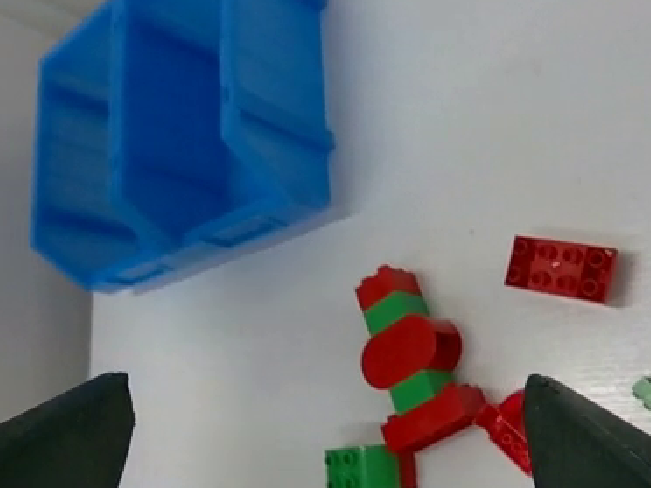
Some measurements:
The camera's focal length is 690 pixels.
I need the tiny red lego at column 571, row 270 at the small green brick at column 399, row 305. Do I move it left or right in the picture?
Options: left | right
left

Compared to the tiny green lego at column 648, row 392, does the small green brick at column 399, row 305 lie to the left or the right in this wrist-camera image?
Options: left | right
left

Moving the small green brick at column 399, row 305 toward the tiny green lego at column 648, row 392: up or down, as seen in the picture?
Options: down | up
down

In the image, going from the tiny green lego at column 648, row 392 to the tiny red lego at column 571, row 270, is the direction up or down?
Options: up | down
up

